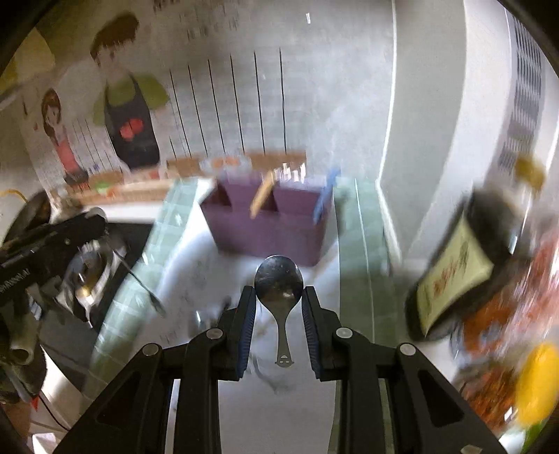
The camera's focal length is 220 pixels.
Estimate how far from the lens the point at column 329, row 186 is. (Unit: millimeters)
Roughly 294 millimeters.
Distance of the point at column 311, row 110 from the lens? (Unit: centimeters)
Roughly 31.2 centimeters.
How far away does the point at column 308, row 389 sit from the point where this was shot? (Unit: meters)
Roughly 0.211 meters.
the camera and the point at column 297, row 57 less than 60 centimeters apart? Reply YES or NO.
YES.
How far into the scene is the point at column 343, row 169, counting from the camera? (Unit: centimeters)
Roughly 38.5 centimeters.
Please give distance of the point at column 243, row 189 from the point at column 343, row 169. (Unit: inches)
Roughly 7.6 inches.
